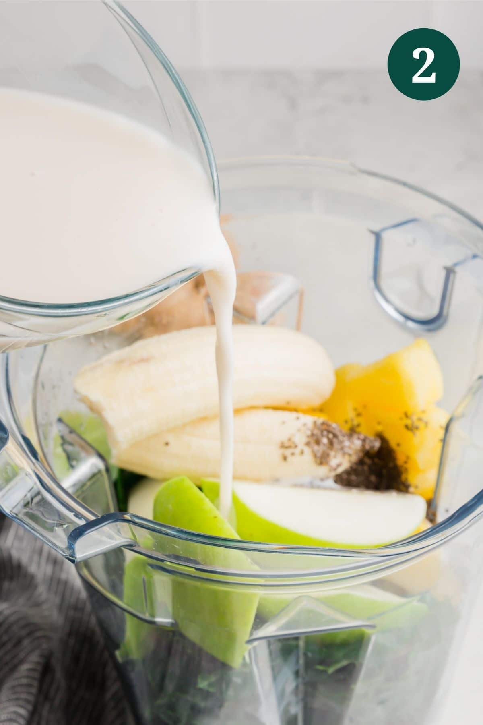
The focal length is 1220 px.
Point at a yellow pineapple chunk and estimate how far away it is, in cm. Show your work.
Location: (396, 409)
Opposite edges: (367, 365), (435, 481)
Span in pixels = √((435 − 367)² + (481 − 365)²) = 134 px
Actual span ≈ 5.0 cm
Depth = focal length × actual span / span in pixels = 1220 × 5.0 / 134 = 45.5 cm
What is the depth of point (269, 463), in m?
0.435
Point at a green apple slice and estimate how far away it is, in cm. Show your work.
Location: (323, 513)
Opposite edges: (203, 491), (423, 520)
Span in pixels = √((423 − 203)² + (520 − 491)²) = 222 px
Actual span ≈ 7.3 cm
Depth = focal length × actual span / span in pixels = 1220 × 7.3 / 222 = 40.1 cm
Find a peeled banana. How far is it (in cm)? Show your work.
Location: (253, 447)
Opposite edges: (114, 456), (377, 443)
Span in pixels = √((377 − 114)² + (456 − 443)²) = 263 px
Actual span ≈ 9.4 cm
Depth = focal length × actual span / span in pixels = 1220 × 9.4 / 263 = 43.6 cm
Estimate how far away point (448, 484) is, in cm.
43.7
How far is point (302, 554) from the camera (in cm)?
34.1
